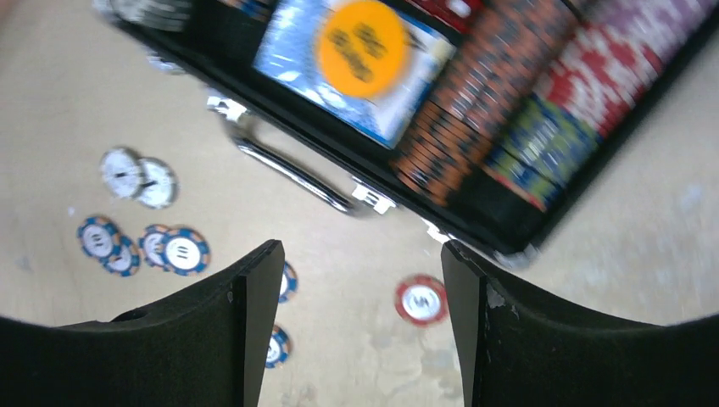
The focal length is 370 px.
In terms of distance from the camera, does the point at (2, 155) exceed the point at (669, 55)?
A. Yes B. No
A. Yes
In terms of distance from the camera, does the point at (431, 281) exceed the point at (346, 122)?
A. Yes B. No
A. Yes
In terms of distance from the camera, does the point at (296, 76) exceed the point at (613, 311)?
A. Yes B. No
B. No
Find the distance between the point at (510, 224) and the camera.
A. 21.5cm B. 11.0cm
A. 21.5cm
